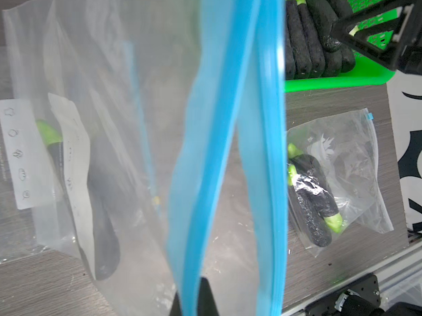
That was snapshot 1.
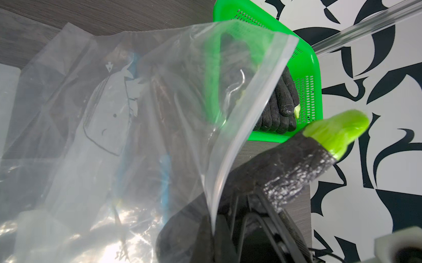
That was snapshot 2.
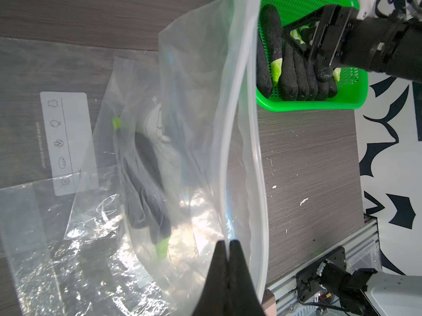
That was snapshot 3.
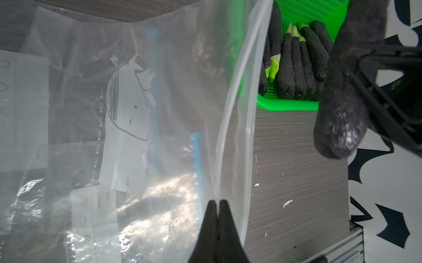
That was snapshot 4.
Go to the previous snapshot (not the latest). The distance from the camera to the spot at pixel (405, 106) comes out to 47.5 centimeters.
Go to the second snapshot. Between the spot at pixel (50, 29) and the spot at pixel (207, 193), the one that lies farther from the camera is the spot at pixel (50, 29).
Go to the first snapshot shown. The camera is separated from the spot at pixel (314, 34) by 45.0 centimeters.
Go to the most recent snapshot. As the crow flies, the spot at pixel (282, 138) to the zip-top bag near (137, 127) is 32.4 centimeters.
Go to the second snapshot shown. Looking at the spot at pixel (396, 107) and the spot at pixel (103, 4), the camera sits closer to the spot at pixel (103, 4).
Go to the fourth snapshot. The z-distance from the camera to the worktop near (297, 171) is 38.7 centimeters.
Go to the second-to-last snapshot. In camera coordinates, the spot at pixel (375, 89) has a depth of 53.3 centimeters.
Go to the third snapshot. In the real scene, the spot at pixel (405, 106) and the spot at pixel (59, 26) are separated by 82.6 centimeters, point to point.
